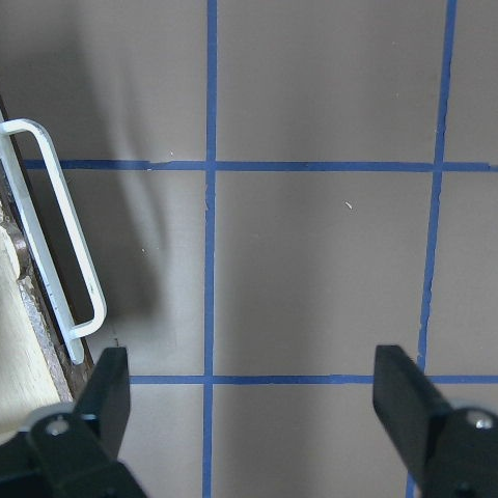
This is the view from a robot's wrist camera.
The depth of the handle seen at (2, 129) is 35 centimeters.
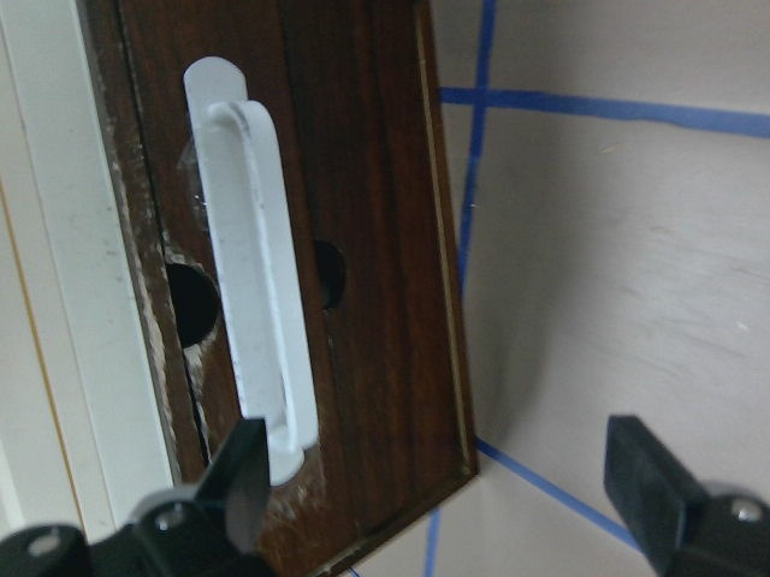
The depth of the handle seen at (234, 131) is 25 centimeters.
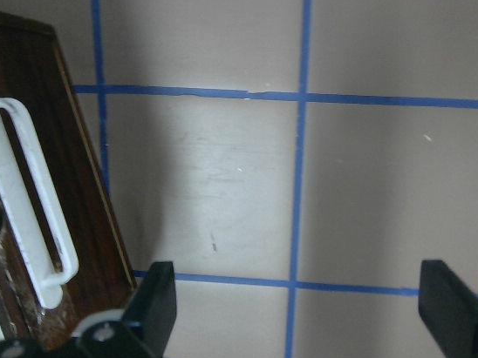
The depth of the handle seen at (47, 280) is 36 centimeters.
